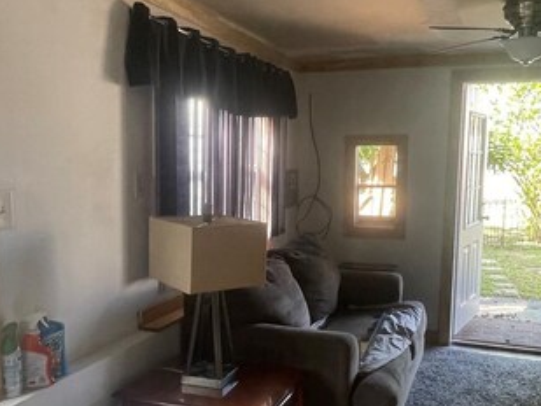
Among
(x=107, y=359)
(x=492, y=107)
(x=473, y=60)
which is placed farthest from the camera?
(x=492, y=107)

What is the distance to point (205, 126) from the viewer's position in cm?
299

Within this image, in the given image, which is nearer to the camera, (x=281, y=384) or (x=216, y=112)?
(x=281, y=384)

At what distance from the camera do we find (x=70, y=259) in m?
2.10

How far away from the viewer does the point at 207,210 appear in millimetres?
2094

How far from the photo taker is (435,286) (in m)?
4.28

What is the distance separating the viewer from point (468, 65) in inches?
161

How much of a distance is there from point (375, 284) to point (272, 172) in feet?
3.54

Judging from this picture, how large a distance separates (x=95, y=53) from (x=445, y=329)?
10.8 ft

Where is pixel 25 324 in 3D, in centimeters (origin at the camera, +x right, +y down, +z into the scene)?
(-84, 42, 188)

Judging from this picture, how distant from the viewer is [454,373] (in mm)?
3631

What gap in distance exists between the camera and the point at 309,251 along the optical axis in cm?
378

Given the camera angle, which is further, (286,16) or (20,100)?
(286,16)

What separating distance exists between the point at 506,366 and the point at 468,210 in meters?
1.26

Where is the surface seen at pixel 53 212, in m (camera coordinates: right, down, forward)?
(-0.79, 0.04, 2.01)

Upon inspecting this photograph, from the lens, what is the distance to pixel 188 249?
192 centimetres

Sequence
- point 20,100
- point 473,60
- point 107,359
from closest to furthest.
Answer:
1. point 20,100
2. point 107,359
3. point 473,60

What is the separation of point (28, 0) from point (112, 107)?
0.55 m

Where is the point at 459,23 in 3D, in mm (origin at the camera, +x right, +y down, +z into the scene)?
(1102, -1039, 3220)

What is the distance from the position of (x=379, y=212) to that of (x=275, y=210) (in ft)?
3.02

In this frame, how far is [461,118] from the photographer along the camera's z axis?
4160mm

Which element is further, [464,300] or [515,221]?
[515,221]

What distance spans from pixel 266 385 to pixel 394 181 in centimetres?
254
